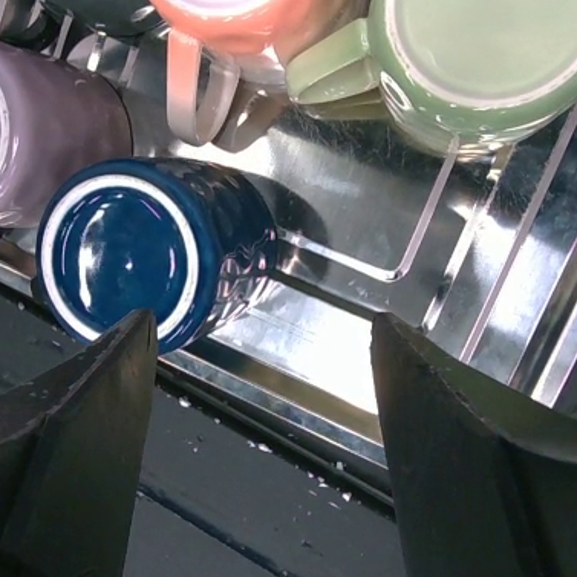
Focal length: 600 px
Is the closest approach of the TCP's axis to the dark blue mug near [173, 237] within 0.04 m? no
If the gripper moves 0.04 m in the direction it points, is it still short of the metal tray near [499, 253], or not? yes
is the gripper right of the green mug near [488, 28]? no
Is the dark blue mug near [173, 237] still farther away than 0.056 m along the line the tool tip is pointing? yes
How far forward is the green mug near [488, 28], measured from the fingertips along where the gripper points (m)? Roughly 0.098 m ahead of the tips.
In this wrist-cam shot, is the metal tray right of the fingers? yes
